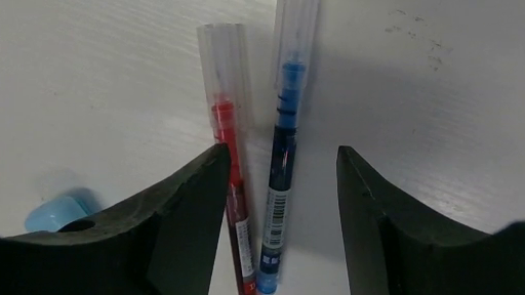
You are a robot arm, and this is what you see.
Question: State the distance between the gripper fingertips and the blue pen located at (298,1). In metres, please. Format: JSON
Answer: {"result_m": 0.057}

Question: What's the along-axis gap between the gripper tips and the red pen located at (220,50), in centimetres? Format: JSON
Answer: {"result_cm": 3.3}

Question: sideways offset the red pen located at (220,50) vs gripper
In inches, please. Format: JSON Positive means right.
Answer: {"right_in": -0.9}

